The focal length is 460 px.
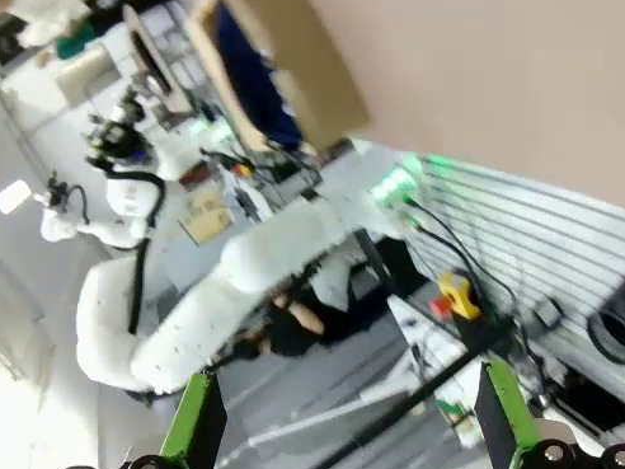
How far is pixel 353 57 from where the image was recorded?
0.497m

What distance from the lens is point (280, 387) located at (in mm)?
4009

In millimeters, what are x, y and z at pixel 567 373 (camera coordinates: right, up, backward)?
(474, -253, -743)

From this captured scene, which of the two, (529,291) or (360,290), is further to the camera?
(360,290)

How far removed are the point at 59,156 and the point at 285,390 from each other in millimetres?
3718

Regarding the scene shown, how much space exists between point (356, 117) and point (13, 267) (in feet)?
11.246

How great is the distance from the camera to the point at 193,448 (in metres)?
0.103

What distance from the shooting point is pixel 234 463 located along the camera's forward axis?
130.61 inches

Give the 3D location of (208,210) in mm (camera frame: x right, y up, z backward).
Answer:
(-720, 172, -3168)

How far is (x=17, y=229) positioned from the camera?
347.2cm

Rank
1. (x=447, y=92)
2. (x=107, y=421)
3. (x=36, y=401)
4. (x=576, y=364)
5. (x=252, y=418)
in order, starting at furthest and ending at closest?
1. (x=252, y=418)
2. (x=107, y=421)
3. (x=36, y=401)
4. (x=576, y=364)
5. (x=447, y=92)

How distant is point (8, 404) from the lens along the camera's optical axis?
78.67 inches

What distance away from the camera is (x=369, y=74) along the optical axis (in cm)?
48.9

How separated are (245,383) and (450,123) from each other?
4084 millimetres

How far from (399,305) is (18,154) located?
496.5 cm

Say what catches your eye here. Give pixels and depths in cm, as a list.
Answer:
- box (296, 56): 50.4 cm

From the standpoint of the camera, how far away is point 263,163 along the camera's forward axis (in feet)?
8.062
